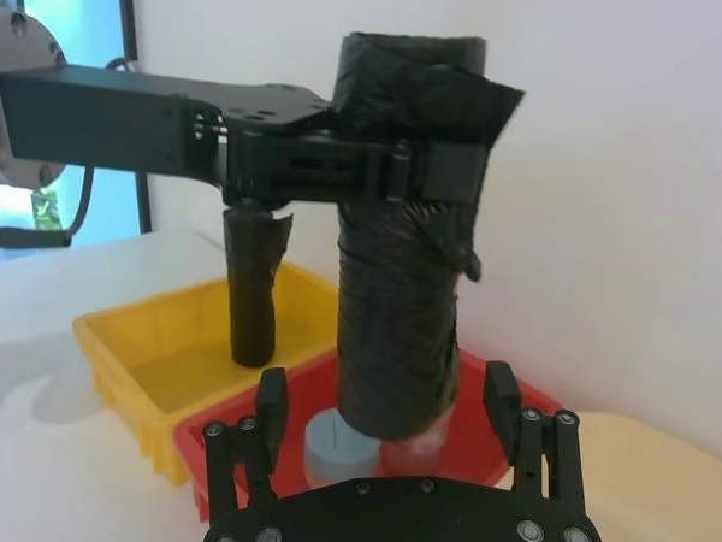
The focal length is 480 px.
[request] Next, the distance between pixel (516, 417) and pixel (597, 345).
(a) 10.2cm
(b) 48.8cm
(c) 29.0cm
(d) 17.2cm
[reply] c
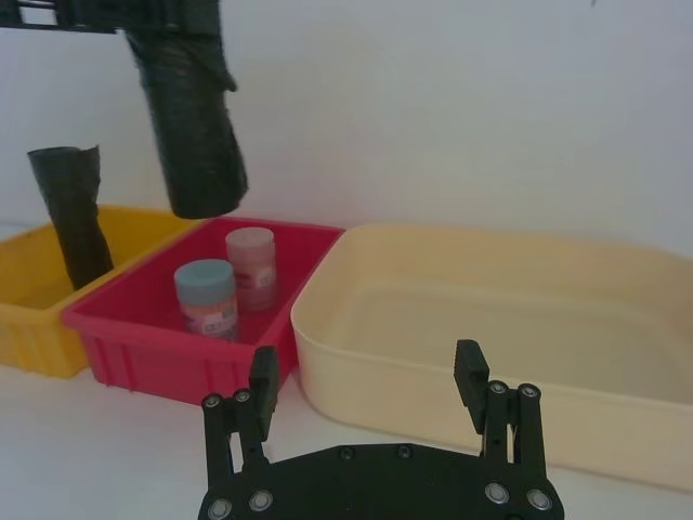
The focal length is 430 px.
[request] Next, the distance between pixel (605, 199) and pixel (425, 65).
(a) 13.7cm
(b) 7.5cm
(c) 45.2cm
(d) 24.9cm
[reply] d
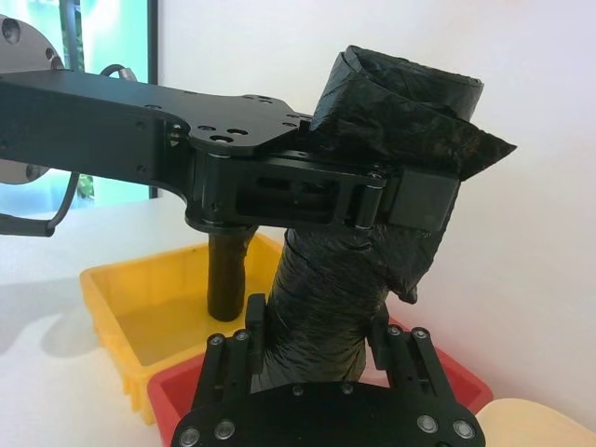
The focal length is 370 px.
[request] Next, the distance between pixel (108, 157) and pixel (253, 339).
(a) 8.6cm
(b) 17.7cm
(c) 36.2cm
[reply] a
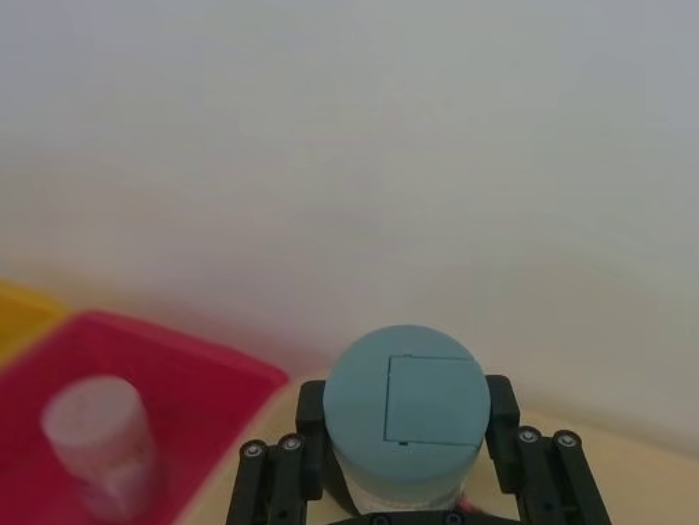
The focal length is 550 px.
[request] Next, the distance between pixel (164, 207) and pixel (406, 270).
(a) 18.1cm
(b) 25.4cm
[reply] a
